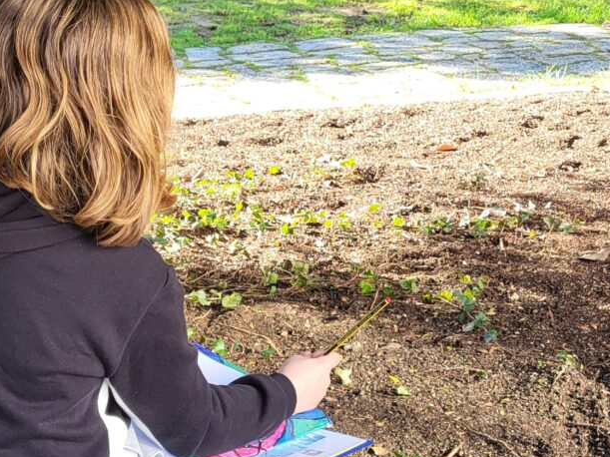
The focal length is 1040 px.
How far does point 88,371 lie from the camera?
1.48m

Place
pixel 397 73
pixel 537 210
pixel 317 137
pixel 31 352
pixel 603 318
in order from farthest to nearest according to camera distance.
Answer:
1. pixel 397 73
2. pixel 317 137
3. pixel 537 210
4. pixel 603 318
5. pixel 31 352

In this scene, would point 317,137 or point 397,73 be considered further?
point 397,73

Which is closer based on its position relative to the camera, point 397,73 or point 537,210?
point 537,210

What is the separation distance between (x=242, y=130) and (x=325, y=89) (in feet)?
3.85

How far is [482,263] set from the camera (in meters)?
4.19

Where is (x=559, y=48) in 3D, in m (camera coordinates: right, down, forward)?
(2.02, -1.43, 8.43)

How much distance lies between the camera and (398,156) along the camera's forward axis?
18.5 ft

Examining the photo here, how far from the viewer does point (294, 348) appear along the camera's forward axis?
3576mm

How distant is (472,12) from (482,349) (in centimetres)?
699

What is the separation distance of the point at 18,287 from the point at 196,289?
2579 millimetres

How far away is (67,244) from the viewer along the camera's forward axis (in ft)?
4.84

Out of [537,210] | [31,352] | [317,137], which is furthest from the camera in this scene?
[317,137]

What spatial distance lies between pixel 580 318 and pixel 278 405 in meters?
2.23

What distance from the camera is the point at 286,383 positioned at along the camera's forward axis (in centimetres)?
177

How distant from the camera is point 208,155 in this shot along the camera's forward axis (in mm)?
5695

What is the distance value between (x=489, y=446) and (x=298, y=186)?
7.95 ft

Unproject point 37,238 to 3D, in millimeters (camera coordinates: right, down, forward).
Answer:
(-376, 15, 1443)

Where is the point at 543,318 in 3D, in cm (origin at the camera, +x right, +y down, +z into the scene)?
(84, 32, 372)

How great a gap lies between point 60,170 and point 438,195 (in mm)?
3680

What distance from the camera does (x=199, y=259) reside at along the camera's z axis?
14.1 feet

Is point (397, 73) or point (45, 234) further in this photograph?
point (397, 73)

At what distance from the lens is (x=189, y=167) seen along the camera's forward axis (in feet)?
17.9
